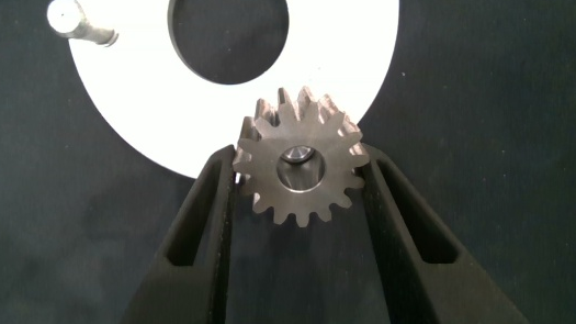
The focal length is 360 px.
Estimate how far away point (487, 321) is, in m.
0.06
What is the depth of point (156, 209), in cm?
17.9
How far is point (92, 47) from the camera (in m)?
0.15
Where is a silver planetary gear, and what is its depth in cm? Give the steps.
Position in the image: (315, 170)
Edges: (287, 218), (316, 99)
Span in pixels = sqrt((316 - 287)**2 + (218 - 99)**2) = 122 px
Actual span ~ 3.8 cm
Distance = focal length * actual span / span in pixels = 360 * 3.8 / 122 = 11.2 cm
